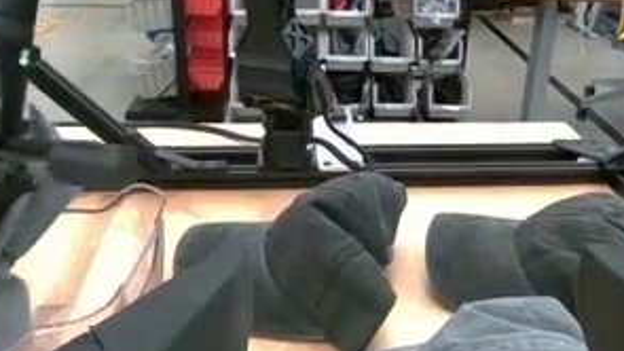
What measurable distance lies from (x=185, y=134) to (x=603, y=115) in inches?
106.38

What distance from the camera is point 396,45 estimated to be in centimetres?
241.0

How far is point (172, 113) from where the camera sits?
9.569 feet

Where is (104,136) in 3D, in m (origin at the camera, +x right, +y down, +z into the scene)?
(-0.216, -0.041, 0.723)

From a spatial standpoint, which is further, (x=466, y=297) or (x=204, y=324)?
(x=466, y=297)

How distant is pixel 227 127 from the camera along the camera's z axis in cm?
90.0

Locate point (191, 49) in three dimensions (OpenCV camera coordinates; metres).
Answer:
(-0.496, -0.524, 2.842)

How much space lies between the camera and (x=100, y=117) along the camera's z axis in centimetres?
71.7

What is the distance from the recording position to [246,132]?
88.4cm

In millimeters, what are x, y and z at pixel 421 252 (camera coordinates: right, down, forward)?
(103, 71, 630)

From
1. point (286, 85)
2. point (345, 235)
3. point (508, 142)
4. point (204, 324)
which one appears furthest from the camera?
point (508, 142)

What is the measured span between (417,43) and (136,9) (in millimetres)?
1285

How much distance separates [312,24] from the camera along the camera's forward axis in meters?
2.372

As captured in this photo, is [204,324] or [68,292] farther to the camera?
[68,292]

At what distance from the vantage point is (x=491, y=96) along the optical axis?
10.571 ft

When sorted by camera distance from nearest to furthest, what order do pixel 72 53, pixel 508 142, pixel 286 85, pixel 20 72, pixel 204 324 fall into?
pixel 204 324 → pixel 20 72 → pixel 286 85 → pixel 508 142 → pixel 72 53

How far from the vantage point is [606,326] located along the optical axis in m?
0.093

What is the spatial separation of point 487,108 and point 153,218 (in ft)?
8.449

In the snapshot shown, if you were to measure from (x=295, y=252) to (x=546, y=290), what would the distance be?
0.196 meters

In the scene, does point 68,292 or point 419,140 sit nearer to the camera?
point 68,292

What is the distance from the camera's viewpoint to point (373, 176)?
602 mm

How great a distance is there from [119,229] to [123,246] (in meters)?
0.033

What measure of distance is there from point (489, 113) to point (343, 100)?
2.877 feet
